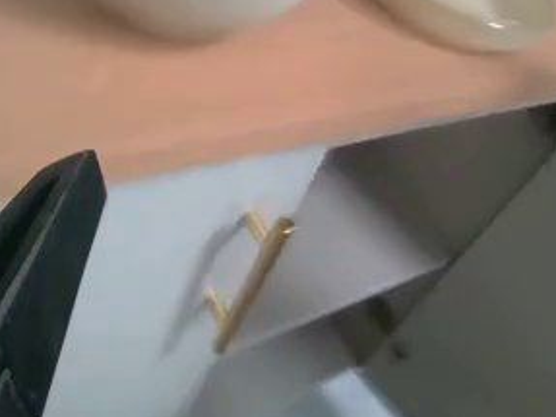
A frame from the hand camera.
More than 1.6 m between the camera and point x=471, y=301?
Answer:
No
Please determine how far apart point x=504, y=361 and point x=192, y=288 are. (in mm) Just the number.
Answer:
546
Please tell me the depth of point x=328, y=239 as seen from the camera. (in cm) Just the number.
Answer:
77.2
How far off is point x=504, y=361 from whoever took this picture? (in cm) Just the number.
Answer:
80.3
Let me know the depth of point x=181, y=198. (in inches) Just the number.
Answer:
12.0
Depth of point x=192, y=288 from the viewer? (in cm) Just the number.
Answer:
40.4
